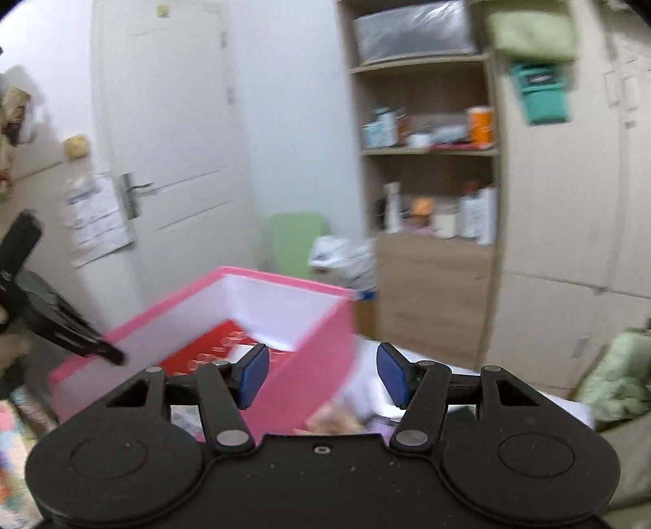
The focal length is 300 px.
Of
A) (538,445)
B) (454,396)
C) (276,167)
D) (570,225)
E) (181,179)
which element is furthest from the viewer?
(276,167)

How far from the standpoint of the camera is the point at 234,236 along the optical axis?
5.403 ft

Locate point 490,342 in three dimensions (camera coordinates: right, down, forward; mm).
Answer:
(599, 212, 948)

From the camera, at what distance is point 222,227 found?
156.9 cm

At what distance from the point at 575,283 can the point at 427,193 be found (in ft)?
2.22

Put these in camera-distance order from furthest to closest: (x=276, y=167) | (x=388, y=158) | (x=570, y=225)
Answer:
(x=276, y=167) → (x=388, y=158) → (x=570, y=225)

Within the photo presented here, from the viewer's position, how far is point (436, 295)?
1027 millimetres

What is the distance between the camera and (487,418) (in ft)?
0.20

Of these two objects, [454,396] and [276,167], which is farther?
[276,167]

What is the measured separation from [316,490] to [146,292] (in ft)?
4.72

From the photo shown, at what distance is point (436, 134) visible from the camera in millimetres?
896

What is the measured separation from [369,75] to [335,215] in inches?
29.47

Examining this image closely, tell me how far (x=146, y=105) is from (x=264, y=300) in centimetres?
127.2

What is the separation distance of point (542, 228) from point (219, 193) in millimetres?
1460

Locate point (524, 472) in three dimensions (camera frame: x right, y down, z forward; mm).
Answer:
(40, 37, 41)

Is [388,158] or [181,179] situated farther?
[181,179]

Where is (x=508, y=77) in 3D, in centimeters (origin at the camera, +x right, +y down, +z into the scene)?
(50.6, -55.0, 56.4)

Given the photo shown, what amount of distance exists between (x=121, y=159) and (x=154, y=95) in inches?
13.70

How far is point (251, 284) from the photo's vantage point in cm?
40.2

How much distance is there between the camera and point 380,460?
0.05 m

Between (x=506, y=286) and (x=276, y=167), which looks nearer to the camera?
(x=506, y=286)

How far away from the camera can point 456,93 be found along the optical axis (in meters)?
0.87

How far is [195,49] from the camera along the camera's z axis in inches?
45.03
